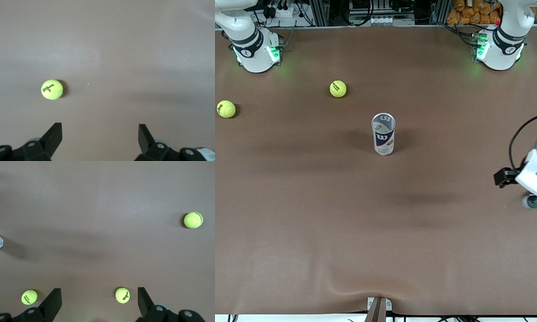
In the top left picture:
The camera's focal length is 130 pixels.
> I'm curious how wide the tennis ball at <52, 89> is. I need it in mm.
The tennis ball at <52, 89> is roughly 70 mm across.
